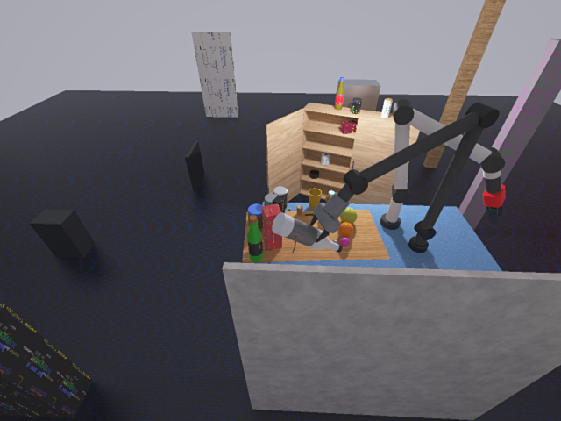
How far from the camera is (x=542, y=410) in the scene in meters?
1.35

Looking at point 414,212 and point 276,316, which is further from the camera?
point 414,212

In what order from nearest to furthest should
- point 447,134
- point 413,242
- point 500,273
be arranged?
1. point 500,273
2. point 447,134
3. point 413,242

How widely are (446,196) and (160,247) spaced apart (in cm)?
197.9

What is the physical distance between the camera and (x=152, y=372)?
148.9 cm

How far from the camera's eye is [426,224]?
1150 millimetres

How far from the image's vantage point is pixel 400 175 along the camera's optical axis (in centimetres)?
117.8

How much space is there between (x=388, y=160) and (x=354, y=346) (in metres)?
0.62

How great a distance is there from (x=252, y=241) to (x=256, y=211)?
0.721 ft

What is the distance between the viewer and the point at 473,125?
866 millimetres

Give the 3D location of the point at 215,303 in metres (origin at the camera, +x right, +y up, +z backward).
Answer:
(-0.429, -0.608, -1.810)

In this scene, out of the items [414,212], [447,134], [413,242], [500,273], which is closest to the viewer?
[500,273]

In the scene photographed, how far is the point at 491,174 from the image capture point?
1067 mm

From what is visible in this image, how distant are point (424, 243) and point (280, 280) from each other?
32.64 inches

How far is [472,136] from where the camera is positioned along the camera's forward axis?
0.90 m

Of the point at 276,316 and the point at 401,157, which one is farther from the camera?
the point at 401,157

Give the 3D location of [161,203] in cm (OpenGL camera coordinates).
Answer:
(-113.3, 7.1, -262.7)

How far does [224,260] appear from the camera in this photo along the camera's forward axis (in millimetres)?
2083

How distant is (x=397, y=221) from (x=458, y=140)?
453 millimetres

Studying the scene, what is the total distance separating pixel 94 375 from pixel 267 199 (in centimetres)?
133.4

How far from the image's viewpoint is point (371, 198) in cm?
244.4

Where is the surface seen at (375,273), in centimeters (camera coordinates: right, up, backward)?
(22.5, -14.9, -65.3)
